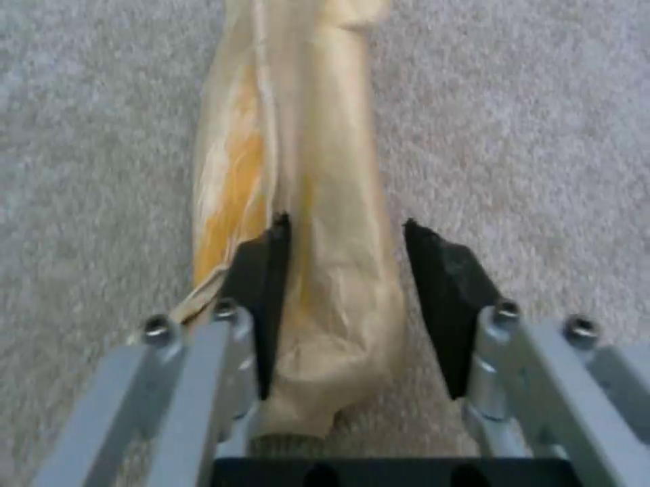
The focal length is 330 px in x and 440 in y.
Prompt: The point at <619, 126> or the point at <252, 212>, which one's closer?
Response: The point at <252, 212>

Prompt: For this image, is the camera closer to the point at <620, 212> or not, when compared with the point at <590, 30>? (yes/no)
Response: Yes

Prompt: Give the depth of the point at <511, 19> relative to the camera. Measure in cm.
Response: 22.3 centimeters

